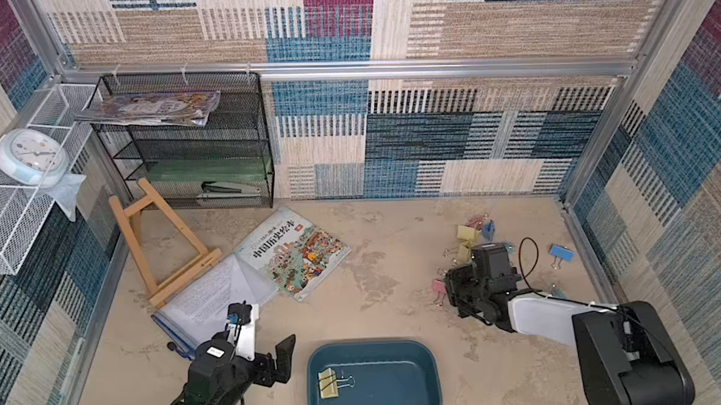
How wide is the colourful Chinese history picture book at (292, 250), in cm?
22.1
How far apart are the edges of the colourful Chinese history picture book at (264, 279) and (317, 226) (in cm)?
19.2
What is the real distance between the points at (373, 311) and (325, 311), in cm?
10.6
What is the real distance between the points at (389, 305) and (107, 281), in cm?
69.3
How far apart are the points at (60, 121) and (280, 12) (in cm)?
48.4
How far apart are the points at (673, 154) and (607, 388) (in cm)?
61.9
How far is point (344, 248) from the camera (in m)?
1.117
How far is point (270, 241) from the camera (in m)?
1.138
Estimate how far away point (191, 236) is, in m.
1.023
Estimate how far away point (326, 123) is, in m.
1.091
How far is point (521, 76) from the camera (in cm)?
99.9
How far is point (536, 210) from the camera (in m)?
1.220
